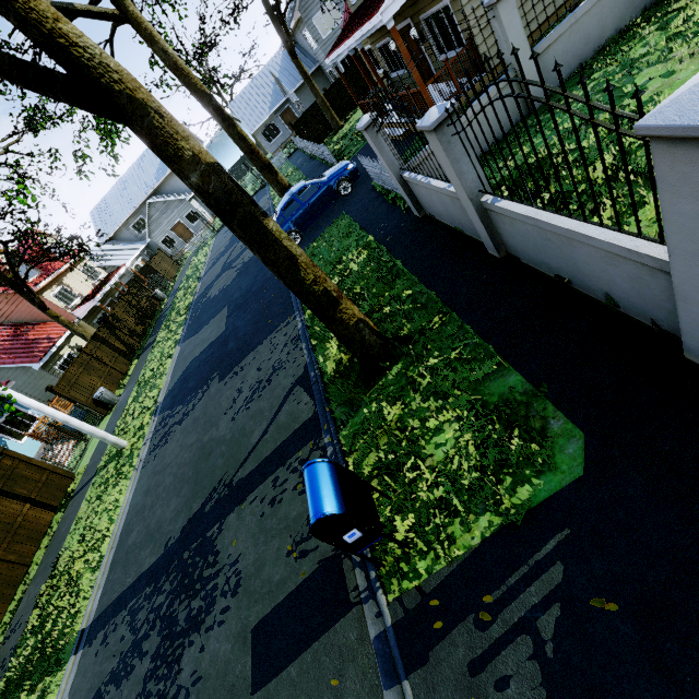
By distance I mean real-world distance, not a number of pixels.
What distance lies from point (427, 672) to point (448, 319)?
4.39m

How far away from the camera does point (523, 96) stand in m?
3.02

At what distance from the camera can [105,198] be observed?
137 feet

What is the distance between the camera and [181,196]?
124ft

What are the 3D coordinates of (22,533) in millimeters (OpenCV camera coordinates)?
(-10712, 6027, 11445)

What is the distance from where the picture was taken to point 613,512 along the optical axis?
3031 mm

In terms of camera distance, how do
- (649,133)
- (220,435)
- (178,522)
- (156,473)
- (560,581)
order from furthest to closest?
(156,473) → (220,435) → (178,522) → (560,581) → (649,133)

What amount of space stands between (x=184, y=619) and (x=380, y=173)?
36.9ft

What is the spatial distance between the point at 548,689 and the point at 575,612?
0.59 metres

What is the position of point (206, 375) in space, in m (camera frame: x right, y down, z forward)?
(-4.82, 0.87, 11.82)

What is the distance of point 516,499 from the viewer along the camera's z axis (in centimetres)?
360

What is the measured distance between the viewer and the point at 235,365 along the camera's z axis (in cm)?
1076

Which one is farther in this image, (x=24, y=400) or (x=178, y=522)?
(x=24, y=400)

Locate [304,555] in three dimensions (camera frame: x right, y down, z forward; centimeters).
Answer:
(-64, 291, 494)

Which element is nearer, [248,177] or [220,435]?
[220,435]

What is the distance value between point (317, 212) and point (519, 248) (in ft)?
32.7

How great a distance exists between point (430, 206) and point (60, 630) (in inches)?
494

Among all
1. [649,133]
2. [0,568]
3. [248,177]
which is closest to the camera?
[649,133]

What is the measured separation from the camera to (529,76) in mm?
7543

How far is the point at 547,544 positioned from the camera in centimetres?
320

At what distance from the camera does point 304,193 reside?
14609 millimetres

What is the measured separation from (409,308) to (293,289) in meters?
2.35
